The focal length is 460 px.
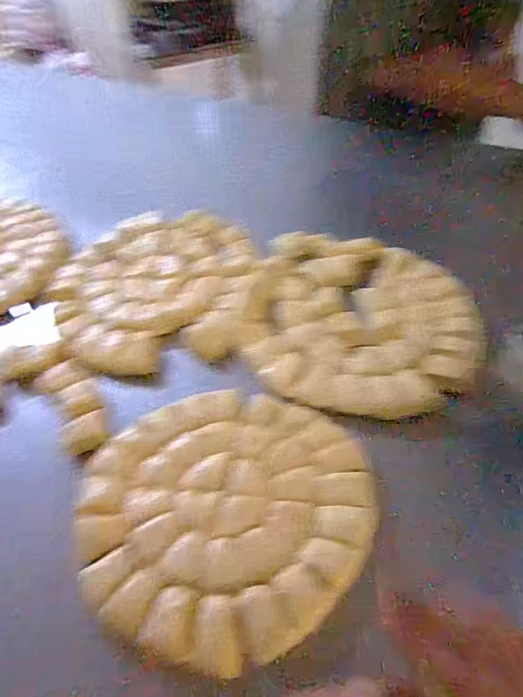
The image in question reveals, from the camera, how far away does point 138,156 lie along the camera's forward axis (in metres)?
1.005

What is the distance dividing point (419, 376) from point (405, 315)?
110 millimetres

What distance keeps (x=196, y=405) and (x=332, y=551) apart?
0.214 metres

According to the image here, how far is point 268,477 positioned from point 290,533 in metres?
0.059

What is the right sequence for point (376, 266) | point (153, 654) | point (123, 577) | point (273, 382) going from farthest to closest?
point (376, 266) > point (273, 382) > point (123, 577) > point (153, 654)

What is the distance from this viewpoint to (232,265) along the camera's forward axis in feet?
2.153

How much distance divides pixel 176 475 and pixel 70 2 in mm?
2367

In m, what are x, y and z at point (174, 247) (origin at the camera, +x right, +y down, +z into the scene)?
(-0.132, -0.154, 0.693)

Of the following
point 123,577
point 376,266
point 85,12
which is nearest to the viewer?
point 123,577

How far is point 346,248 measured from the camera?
688 mm

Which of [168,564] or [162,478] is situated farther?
[162,478]

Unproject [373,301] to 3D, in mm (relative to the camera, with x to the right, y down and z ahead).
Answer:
(152, -64, 621)

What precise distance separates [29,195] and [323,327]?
62.5 centimetres

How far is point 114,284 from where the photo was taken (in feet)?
2.121

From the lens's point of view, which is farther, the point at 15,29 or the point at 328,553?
the point at 15,29

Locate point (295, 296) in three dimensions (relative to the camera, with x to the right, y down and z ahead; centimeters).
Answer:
(4.5, -7.0, 61.2)

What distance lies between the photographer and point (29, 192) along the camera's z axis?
33.54 inches

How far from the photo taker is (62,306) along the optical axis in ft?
2.051

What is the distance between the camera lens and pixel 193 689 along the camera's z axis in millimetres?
351

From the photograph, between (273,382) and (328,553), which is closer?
(328,553)

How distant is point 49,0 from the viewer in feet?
6.524

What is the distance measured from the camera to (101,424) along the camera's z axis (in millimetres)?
534

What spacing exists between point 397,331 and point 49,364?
0.435 metres
